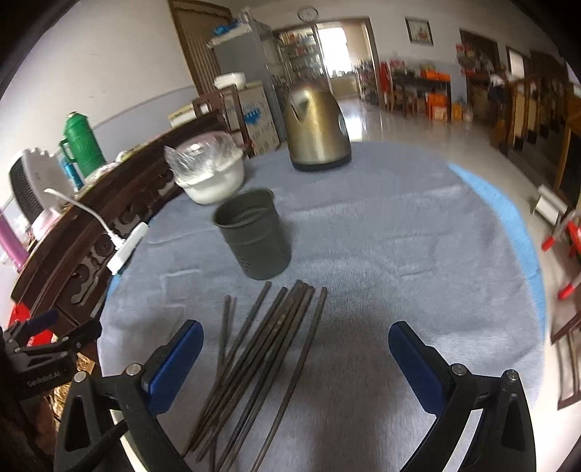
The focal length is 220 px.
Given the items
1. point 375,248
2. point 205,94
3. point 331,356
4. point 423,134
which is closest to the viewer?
point 331,356

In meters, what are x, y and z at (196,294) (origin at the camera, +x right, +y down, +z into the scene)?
(-0.148, 0.058, 0.313)

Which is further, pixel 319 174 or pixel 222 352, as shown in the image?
pixel 319 174

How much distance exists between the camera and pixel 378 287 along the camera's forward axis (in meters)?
0.253

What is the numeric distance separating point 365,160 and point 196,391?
1.868 feet

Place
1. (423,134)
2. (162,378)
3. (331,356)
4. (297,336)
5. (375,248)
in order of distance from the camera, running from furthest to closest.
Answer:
(423,134), (375,248), (297,336), (331,356), (162,378)

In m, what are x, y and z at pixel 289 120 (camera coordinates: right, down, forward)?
(-0.011, -0.303, 0.433)

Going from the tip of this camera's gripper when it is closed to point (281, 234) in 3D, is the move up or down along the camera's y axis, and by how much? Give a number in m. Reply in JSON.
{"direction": "up", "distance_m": 0.066}

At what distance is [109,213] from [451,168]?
85.4 cm

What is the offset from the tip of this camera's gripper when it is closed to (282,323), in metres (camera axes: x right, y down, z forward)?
(-0.015, 0.041, 0.118)

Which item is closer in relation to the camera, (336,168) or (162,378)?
(162,378)

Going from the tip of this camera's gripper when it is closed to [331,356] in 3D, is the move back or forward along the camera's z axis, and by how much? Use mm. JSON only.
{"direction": "forward", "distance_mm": 80}

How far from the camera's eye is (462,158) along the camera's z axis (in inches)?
62.20

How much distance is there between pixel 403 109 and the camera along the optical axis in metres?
2.866

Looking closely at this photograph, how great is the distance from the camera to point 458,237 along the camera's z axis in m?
0.269

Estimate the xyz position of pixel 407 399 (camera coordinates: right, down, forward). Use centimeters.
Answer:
(10.7, 13.4, 15.8)

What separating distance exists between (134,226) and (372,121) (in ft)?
10.980

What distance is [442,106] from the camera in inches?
95.58

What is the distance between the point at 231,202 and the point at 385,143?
0.517m

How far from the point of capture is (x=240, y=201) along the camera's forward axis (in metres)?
0.293

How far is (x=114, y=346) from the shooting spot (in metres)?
0.266

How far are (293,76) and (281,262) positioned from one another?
160.38 inches

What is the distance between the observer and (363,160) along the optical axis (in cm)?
50.1

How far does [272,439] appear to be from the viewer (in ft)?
0.520

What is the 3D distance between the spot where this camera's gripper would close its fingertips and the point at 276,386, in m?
0.119

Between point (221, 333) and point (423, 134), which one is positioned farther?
point (423, 134)

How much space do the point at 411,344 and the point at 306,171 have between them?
48.8 cm
